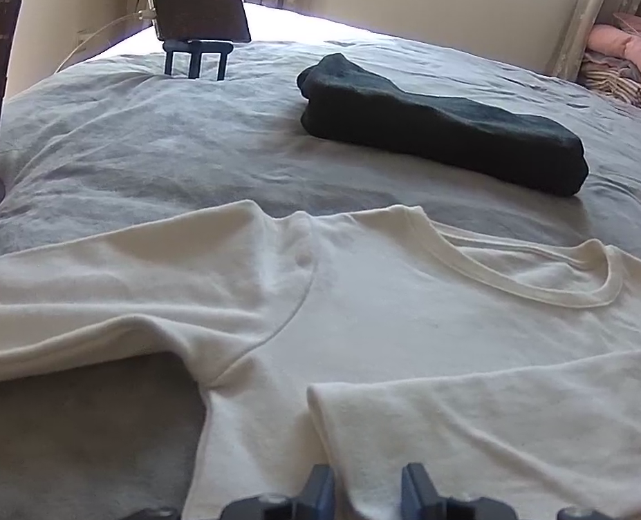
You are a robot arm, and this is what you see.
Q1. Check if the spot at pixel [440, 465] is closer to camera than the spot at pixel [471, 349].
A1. yep

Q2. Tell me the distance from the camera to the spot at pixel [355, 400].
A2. 18.2 cm

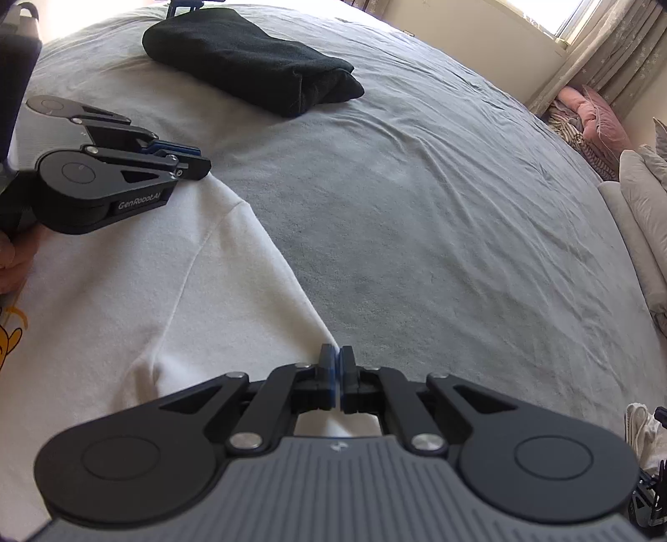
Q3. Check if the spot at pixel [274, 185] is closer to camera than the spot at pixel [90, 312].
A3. nope

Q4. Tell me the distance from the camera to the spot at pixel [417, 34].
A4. 159.3 cm

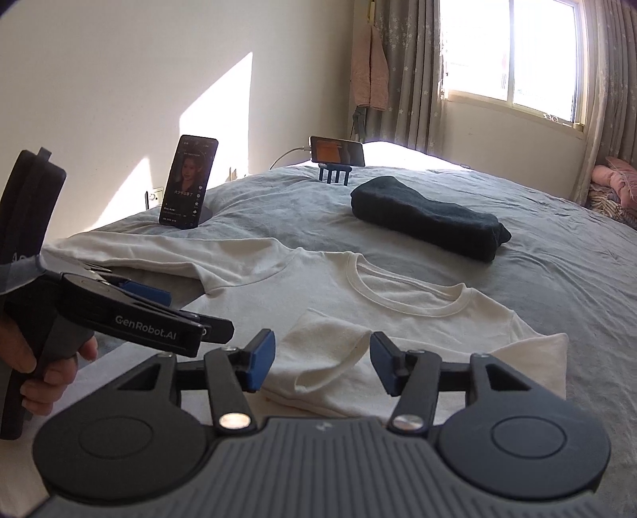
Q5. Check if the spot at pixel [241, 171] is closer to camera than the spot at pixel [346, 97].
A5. yep

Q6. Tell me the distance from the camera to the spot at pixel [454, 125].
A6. 201.9 cm

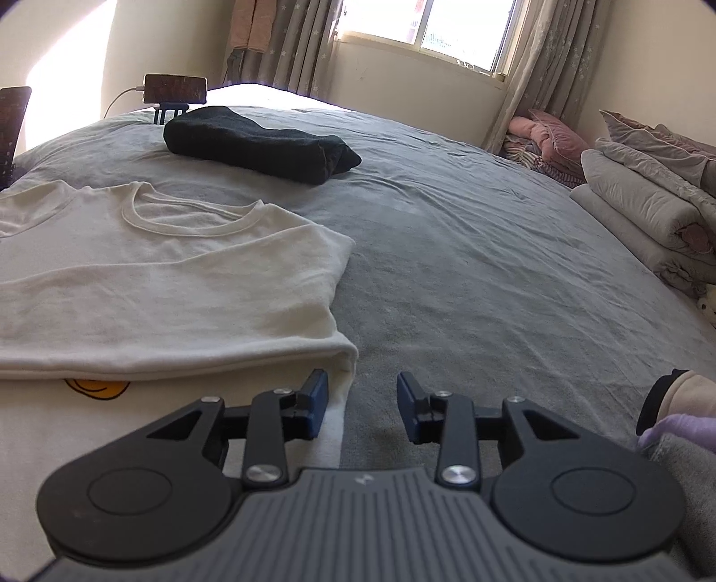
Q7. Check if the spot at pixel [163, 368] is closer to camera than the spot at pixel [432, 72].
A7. yep

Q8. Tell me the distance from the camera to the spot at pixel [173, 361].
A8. 14.7 cm

